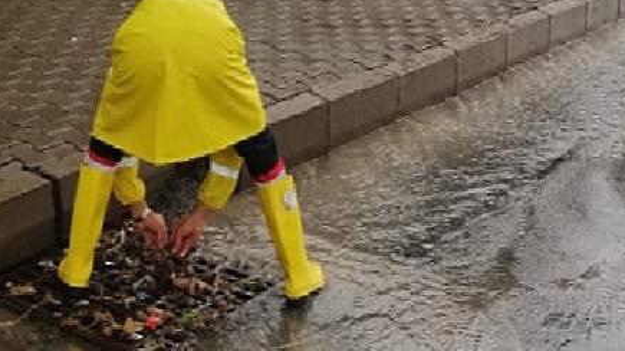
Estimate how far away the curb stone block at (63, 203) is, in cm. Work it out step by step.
Edge pixels: (75, 153), (59, 243)
Real size ≈ 35.6 cm
Size in the image = √((75 − 59)² + (243 − 153)²) = 91 px
Focal length ≈ 1110 px
Depth = focal length × real size / size in the image = 1110 × 35.6 / 91 = 434.2 cm
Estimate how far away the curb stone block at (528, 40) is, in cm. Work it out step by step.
Edge pixels: (545, 13), (508, 64)
Real size ≈ 41.5 cm
Size in the image = √((545 − 508)² + (64 − 13)²) = 63 px
Depth = focal length × real size / size in the image = 1110 × 41.5 / 63 = 731.2 cm
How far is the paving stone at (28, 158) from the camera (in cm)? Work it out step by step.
Edge pixels: (9, 147), (43, 164)
Real size ≈ 16.0 cm
Size in the image = √((43 − 9)² + (164 − 147)²) = 38 px
Depth = focal length × real size / size in the image = 1110 × 16.0 / 38 = 467.4 cm
